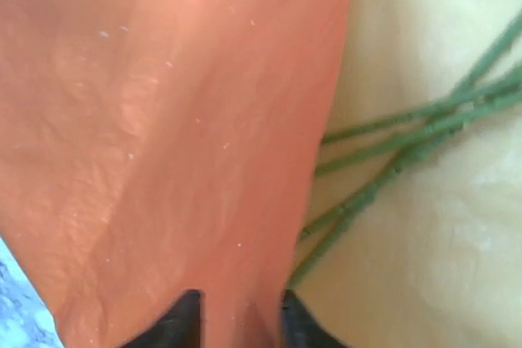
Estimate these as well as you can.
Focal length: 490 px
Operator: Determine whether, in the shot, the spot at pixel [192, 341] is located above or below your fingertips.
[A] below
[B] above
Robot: A
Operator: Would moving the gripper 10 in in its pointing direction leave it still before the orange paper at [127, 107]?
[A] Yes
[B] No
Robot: B
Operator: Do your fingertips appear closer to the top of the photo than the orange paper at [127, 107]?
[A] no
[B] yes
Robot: A
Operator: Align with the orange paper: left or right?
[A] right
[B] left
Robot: B
